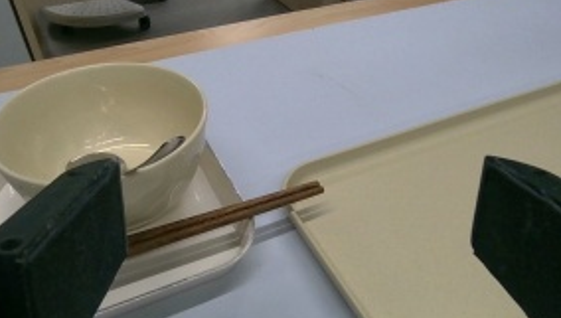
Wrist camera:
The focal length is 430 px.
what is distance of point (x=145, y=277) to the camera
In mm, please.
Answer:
233mm.
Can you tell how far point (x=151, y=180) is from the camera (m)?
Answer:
0.214m.
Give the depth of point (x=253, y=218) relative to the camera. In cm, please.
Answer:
25.0cm.
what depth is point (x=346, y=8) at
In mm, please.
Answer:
596mm.
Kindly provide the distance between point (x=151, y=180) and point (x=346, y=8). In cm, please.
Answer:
46.7cm.
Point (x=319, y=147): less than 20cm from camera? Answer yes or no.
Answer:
No.
